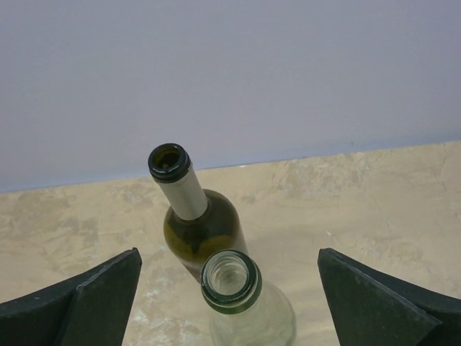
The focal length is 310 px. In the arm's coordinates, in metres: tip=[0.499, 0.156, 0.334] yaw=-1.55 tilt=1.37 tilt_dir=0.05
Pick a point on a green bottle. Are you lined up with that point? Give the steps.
Green bottle: at (200, 216)
Going straight down, the gripper lands at: (234, 267)
Error right in the image ≈ -0.039 m
Error up in the image ≈ 0.072 m
Image right, in the arm's axes = (cos(yaw), sin(yaw)) = (cos(-1.55), sin(-1.55)) = (0.021, -1.000)
Image up, in the arm's axes = (-sin(yaw), cos(yaw)) = (1.000, 0.021)
Move = error right × image right + error up × image up = -0.039 × (0.021, -1.000) + 0.072 × (1.000, 0.021) = (0.071, 0.041) m
New position = tip + move = (0.499, 0.156) + (0.071, 0.041) = (0.570, 0.197) m
Length of the move = √(0.071² + 0.041²) = 0.082 m
Lined up (within 0.02 m)? 0.082 ≥ 0.02, so no
